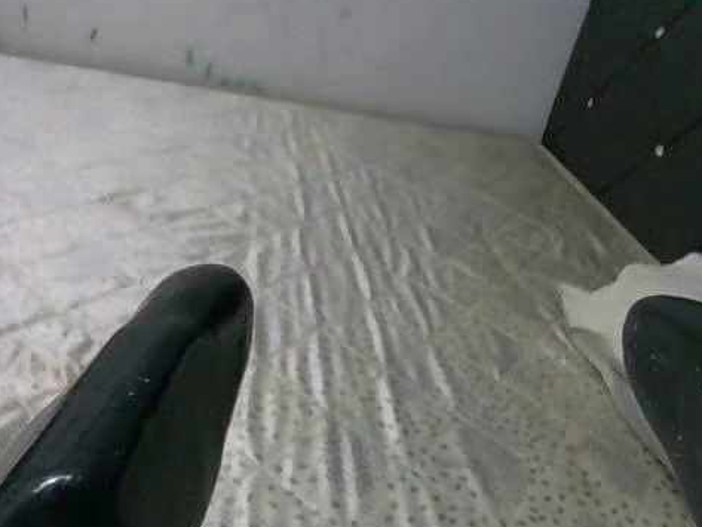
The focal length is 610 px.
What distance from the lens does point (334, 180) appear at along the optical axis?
3.572ft

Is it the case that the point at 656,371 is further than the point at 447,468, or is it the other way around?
the point at 447,468

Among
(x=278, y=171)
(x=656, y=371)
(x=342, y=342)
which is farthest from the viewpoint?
(x=278, y=171)

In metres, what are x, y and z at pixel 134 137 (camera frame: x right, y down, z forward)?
(-0.371, -0.217, 1.073)

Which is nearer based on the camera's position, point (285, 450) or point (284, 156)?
point (285, 450)

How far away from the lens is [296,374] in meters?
0.66

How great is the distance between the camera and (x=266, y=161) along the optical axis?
43.24 inches

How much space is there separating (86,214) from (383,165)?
0.56 metres

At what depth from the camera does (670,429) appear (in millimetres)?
86

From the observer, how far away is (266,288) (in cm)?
78.0

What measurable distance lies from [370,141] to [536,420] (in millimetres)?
767

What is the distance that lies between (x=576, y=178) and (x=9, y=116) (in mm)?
1112

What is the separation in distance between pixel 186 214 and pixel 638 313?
84.9 cm

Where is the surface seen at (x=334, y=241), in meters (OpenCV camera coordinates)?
(-0.025, -0.034, 0.909)

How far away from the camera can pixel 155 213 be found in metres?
0.88

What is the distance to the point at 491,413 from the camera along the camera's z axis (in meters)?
0.67

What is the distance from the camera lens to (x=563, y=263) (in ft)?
3.29

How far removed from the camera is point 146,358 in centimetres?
7.4

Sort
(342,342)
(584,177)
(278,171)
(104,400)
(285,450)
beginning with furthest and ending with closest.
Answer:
(584,177), (278,171), (342,342), (285,450), (104,400)

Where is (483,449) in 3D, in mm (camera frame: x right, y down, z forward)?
(137, 194, 618)

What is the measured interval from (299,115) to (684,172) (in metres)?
0.78

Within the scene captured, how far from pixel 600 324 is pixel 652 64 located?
65.7 centimetres

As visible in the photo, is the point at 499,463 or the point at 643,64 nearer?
the point at 499,463
